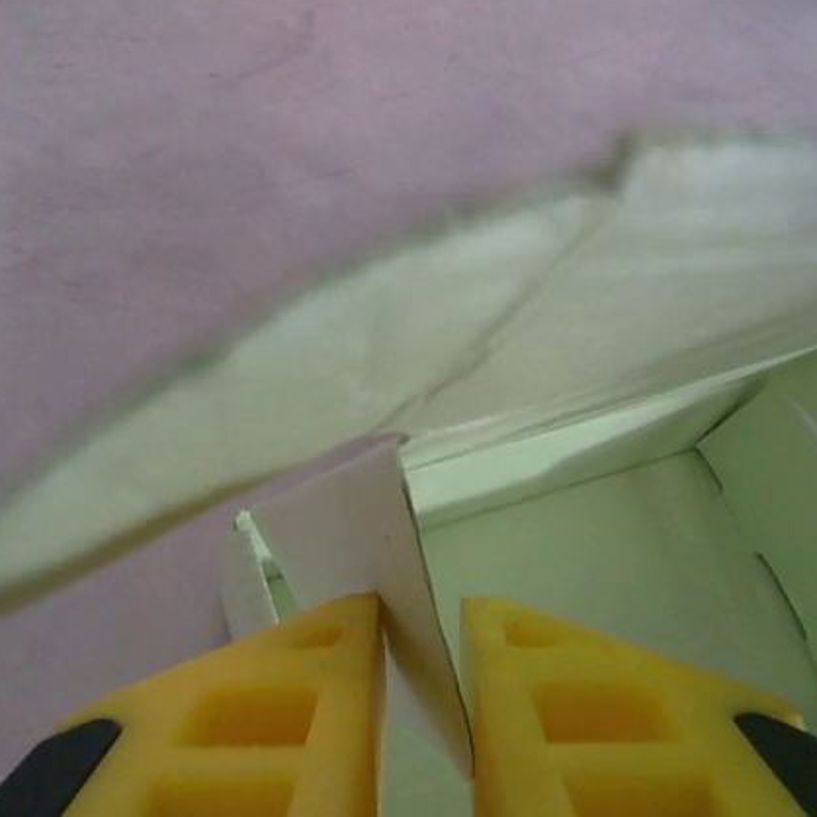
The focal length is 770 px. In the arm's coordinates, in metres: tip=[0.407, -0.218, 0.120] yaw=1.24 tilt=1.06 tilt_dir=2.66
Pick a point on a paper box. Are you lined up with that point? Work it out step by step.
Paper box: at (624, 563)
Going straight down, the gripper lands at: (423, 641)
Offset right in the picture ≈ 0.080 m
Offset up in the picture ≈ 0.043 m
Picture right, in the arm's axes = (cos(yaw), sin(yaw)) = (cos(1.24), sin(1.24)) = (0.325, 0.946)
Picture up, in the arm's axes = (-sin(yaw), cos(yaw)) = (-0.946, 0.325)
Move = offset right · picture right + offset up · picture up = 0.080 · (0.325, 0.946) + 0.043 · (-0.946, 0.325) = (-0.015, 0.090) m
New position = tip + move = (0.407, -0.218) + (-0.015, 0.090) = (0.392, -0.128) m
Distance to move = √((-0.015)² + 0.090²) = 0.091 m
Lined up (within 0.02 m)? 0.091 ≥ 0.02, so no
